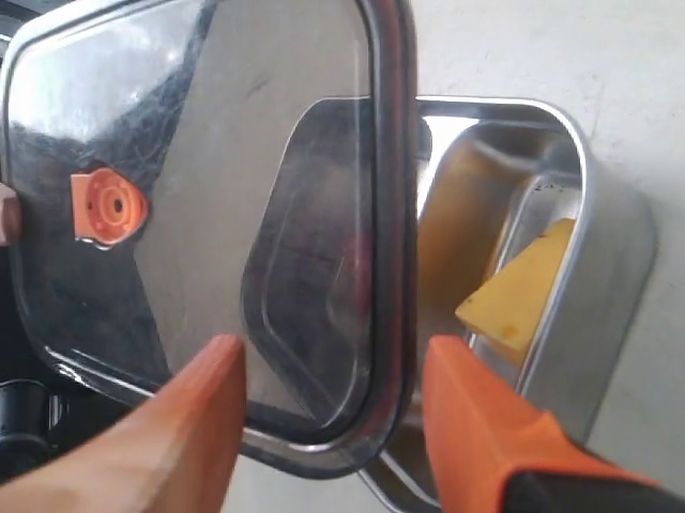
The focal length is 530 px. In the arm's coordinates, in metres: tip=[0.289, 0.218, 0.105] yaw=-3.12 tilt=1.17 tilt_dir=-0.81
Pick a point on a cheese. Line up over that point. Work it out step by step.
Cheese: at (526, 294)
Spot straight below the gripper: (659, 407)
Error right in the picture: about -0.025 m
Error up in the picture: about 0.042 m
Picture right, in the arm's axes = (cos(yaw), sin(yaw)) = (cos(-3.12), sin(-3.12)) = (-1.000, -0.022)
Picture up, in the arm's axes = (-sin(yaw), cos(yaw)) = (0.022, -1.000)
Move = error right * picture right + error up * picture up = -0.025 * (-1.000, -0.022) + 0.042 * (0.022, -1.000) = (0.026, -0.041) m
New position = tip + move = (0.289, 0.218) + (0.026, -0.041) = (0.315, 0.177) m
Distance to move = sqrt(0.026^2 + (-0.041)^2) = 0.049 m
Lined up before the move (within 0.02 m)? 0.049 >= 0.02, so no
